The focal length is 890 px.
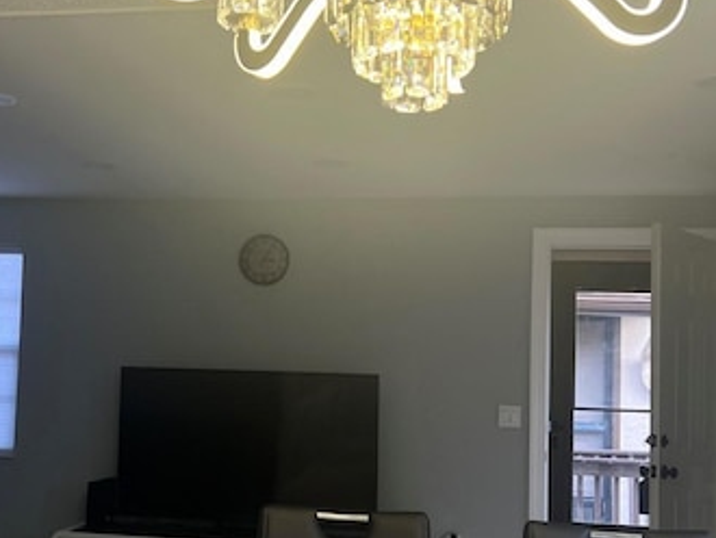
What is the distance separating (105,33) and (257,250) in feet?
9.19

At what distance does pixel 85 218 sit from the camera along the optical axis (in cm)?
575

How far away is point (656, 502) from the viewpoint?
451 cm

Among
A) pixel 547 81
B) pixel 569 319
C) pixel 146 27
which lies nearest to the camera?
pixel 146 27

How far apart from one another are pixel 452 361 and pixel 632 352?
2.88 metres

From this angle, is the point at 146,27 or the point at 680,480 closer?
the point at 146,27

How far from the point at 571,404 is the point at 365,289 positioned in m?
2.51

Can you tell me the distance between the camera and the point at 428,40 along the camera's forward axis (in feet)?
4.27

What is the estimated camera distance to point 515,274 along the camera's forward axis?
551 cm

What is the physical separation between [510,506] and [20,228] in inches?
141

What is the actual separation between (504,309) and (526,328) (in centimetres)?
17

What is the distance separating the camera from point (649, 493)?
4575mm

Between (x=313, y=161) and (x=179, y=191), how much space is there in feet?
3.91

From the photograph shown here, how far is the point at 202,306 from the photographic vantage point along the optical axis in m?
5.65

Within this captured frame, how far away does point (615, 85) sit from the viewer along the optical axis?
351 cm

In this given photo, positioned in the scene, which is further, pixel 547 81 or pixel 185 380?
pixel 185 380

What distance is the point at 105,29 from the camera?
2882mm

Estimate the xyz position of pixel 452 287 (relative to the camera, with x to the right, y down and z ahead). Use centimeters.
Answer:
(57, 12, 554)

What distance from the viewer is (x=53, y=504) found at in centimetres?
552

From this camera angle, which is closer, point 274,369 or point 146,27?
point 146,27

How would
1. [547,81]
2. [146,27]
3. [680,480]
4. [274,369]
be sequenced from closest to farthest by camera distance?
[146,27]
[547,81]
[680,480]
[274,369]

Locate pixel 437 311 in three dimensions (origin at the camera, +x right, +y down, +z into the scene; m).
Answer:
(0.48, 0.26, 5.53)

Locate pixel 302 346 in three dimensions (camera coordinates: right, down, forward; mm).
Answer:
(-350, 485, 5569)
